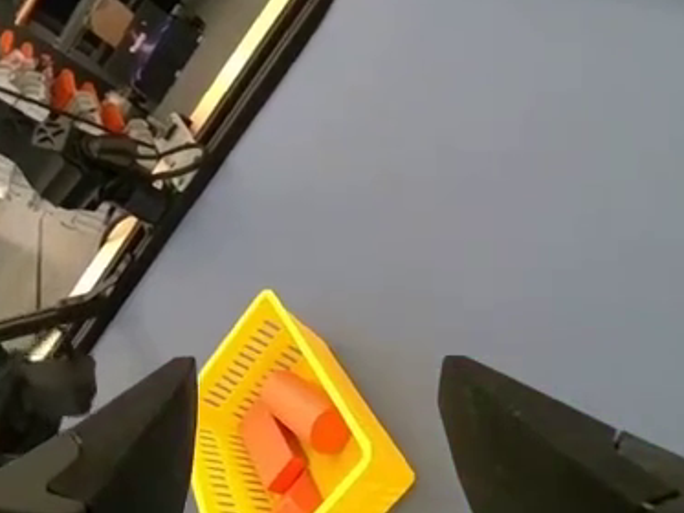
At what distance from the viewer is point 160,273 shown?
0.65m

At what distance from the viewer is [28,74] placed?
98.93 inches

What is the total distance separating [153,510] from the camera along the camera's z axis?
2.87 inches

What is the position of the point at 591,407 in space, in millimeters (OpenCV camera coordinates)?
(106, 66, 270)

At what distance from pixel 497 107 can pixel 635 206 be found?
126mm

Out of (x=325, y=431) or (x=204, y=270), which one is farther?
(x=204, y=270)

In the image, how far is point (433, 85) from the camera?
0.45 meters

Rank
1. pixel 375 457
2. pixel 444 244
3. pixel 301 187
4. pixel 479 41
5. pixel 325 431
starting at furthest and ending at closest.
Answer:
pixel 301 187 → pixel 479 41 → pixel 444 244 → pixel 325 431 → pixel 375 457

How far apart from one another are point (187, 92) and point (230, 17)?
1.839 feet

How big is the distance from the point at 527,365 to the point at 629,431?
0.06 metres

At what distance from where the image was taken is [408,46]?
1.635 ft

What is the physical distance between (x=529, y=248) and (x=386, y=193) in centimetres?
13.1

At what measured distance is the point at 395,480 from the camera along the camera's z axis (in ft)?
0.97

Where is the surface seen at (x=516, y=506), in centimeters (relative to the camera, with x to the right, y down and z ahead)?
(2.3, 3.4, 8.3)

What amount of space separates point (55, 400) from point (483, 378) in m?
0.44

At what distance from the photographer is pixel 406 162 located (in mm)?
434

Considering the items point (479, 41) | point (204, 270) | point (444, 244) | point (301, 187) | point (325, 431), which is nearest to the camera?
point (325, 431)

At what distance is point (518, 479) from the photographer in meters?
0.08

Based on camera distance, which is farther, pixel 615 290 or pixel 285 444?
pixel 285 444

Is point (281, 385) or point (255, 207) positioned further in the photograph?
point (255, 207)

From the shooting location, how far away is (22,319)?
64.3 cm

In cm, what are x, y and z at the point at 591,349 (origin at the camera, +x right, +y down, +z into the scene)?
(11.1, 4.2, 28.2)

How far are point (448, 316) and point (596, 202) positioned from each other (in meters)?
0.10
